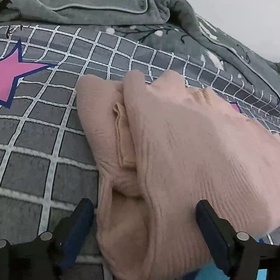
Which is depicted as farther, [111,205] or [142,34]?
[142,34]

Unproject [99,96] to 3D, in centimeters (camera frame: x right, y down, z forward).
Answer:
(-4.2, -4.5, 16.7)

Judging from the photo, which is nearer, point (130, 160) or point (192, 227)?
point (192, 227)

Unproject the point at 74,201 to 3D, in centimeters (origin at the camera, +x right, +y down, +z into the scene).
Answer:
(-4.5, 4.1, 10.5)

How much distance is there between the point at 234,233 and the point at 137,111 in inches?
4.69

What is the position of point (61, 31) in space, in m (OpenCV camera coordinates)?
(-0.147, -0.207, 0.251)

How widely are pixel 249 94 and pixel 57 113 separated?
47.6 centimetres

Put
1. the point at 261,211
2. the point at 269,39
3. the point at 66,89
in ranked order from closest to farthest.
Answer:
the point at 261,211, the point at 66,89, the point at 269,39

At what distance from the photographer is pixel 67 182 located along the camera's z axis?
0.114 metres

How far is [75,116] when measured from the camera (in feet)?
0.563

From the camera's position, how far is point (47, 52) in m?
0.254

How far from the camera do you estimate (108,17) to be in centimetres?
30.7

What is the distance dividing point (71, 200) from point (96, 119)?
0.074m

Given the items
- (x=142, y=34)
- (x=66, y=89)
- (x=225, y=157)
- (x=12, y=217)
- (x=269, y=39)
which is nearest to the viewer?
(x=12, y=217)

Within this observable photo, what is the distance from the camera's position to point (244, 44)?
65.5 centimetres

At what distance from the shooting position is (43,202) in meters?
0.096

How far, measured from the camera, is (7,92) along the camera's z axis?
0.161 m

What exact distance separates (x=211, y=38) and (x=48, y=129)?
464 millimetres

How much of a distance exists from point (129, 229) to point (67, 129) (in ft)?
0.354

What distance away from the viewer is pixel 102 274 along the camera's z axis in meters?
0.077

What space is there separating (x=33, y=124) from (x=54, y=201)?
8.4cm

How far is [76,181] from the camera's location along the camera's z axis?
11.8 cm

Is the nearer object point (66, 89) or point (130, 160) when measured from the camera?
point (130, 160)
